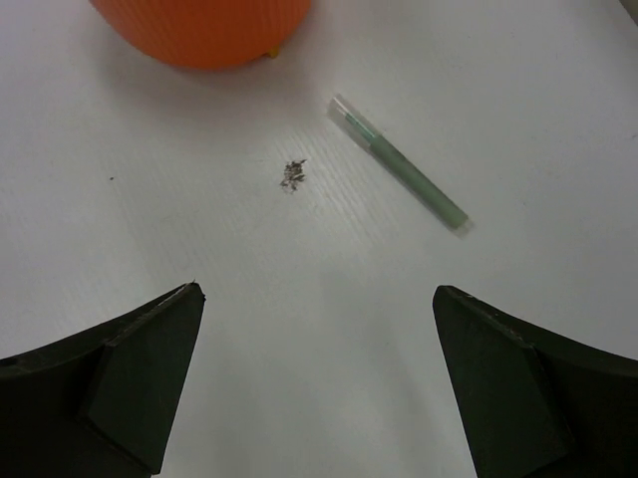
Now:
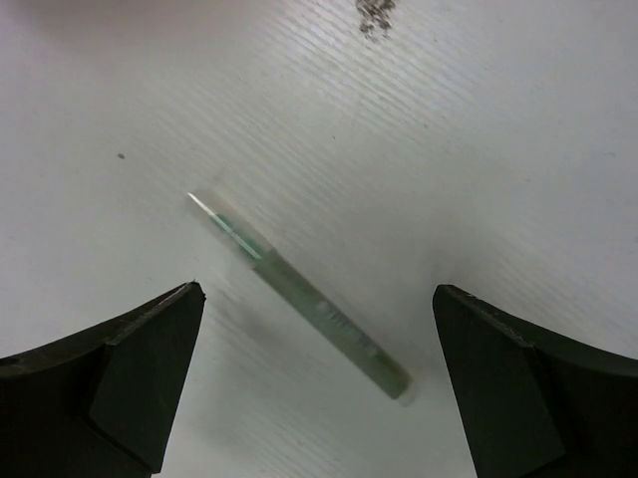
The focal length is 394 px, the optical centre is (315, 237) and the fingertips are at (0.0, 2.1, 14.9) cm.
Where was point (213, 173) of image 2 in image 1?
[164, 216]
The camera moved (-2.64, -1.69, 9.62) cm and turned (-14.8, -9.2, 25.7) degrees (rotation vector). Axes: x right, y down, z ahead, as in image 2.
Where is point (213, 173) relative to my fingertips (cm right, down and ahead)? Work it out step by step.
In image 1: (164, 216)
Lens distortion: small
Corrected for the turn = (164, 216) rotated by (14.8, 9.2, -25.7) degrees = (212, 171)
Disparity in y = 171 − 173 = -2 px, too small to triangulate
Estimated depth ≈ 15.5 cm
Right of the camera = (x − centre x) × depth / focal length = (213 − 315) × 15.5 / 394 = -4.0 cm
Down from the camera = (y − centre y) × depth / focal length = (173 − 237) × 15.5 / 394 = -2.5 cm
From the fingertips = (right, down, depth) − fingertips = (-4.0, -2.5, 15.5) − (0.0, 2.1, 14.9) = (-4.0, -4.6, 0.6) cm
Is that point where the fingertips would close? no
